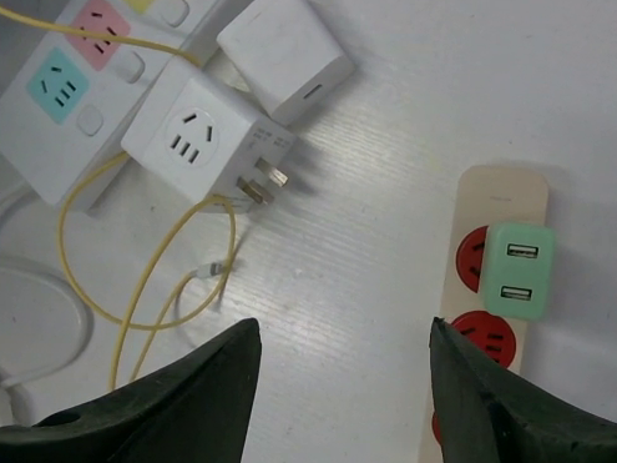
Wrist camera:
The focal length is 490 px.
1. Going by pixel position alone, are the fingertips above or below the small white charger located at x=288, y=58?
below
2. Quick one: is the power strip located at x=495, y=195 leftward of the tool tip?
no
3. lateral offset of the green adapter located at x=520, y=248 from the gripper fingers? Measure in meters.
0.072m to the right
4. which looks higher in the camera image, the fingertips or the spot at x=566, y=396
the fingertips
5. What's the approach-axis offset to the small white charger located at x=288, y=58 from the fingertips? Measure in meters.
approximately 0.176m
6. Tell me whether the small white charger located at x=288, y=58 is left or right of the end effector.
left
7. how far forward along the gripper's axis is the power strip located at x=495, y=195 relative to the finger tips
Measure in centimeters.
approximately 10.9cm
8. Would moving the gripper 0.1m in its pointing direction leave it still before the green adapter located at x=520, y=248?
no
